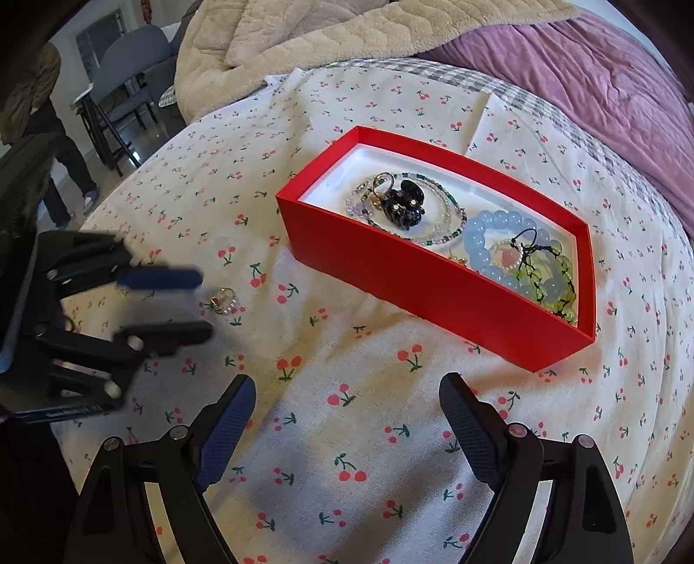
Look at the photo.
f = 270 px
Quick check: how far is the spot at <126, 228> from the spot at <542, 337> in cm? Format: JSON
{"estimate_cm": 39.4}
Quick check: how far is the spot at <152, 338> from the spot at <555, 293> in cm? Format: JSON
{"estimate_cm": 21.4}
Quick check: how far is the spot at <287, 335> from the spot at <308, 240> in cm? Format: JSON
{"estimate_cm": 5.6}
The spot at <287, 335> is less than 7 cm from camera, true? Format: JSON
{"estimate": false}
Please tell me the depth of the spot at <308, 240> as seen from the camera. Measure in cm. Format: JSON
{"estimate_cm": 14.7}
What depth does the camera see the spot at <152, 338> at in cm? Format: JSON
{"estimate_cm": 11.0}
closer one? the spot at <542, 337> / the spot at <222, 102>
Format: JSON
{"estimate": "spot at <542, 337>"}
